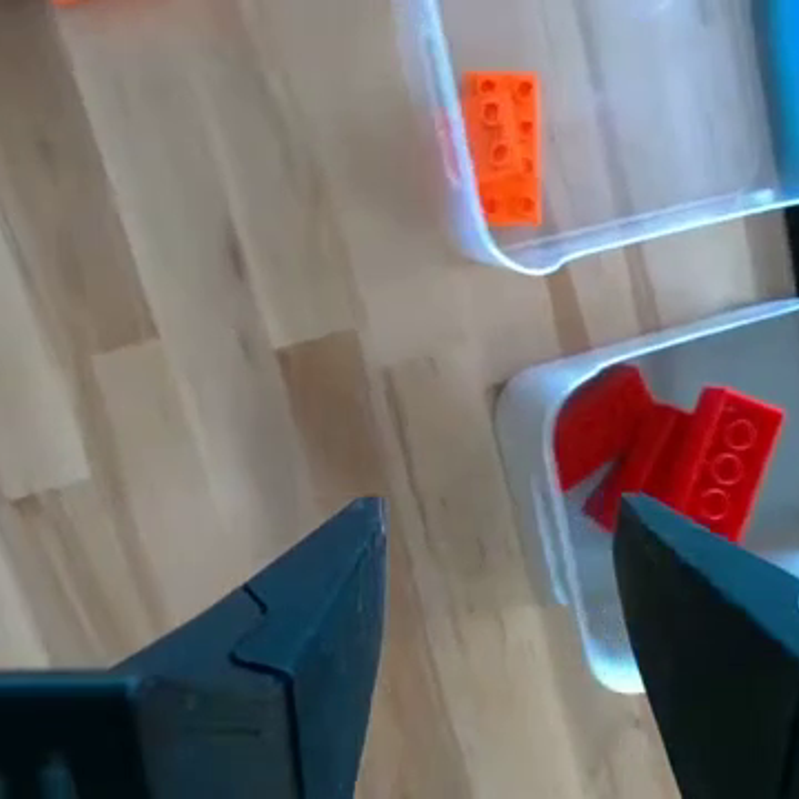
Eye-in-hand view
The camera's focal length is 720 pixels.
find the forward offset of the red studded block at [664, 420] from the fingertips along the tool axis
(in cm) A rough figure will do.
Around 21 cm forward.
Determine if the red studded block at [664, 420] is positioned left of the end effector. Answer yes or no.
No
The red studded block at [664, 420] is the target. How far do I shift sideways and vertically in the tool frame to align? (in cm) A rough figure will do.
Move the gripper 9 cm right and 7 cm down.
